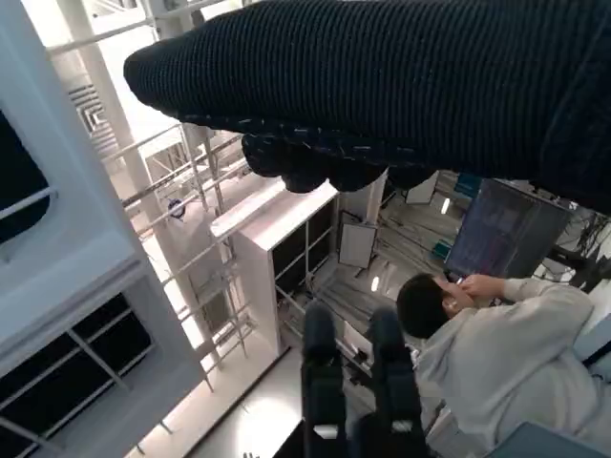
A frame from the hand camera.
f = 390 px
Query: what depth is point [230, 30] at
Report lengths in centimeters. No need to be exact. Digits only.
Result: 8
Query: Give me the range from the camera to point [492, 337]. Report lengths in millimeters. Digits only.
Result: 920
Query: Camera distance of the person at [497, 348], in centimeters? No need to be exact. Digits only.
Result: 90
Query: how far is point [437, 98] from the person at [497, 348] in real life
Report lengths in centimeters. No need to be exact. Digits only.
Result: 99
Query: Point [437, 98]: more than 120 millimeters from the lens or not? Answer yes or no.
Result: no
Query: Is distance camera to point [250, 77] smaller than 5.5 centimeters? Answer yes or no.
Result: no
